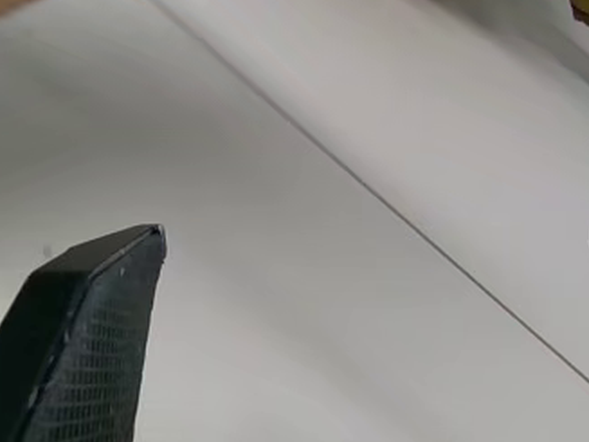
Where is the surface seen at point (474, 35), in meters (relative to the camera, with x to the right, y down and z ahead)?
(0.119, -0.122, 0.456)

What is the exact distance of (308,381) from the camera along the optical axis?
24.3 cm

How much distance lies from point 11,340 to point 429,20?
40.8 cm

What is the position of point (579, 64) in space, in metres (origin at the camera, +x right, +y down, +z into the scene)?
(0.210, -0.115, 0.507)

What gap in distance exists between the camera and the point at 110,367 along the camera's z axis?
0.265ft

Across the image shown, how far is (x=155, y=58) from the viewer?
0.301 metres

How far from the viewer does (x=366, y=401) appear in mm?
250

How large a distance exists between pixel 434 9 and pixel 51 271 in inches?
16.26

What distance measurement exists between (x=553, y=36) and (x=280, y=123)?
296mm

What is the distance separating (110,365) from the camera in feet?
0.265

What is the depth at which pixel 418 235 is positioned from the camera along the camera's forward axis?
316 millimetres

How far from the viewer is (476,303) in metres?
0.309

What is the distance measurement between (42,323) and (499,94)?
39.6cm

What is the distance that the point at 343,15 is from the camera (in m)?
0.393

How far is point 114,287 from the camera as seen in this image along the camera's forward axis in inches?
3.28

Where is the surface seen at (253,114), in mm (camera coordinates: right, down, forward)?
(-18, -47, 311)
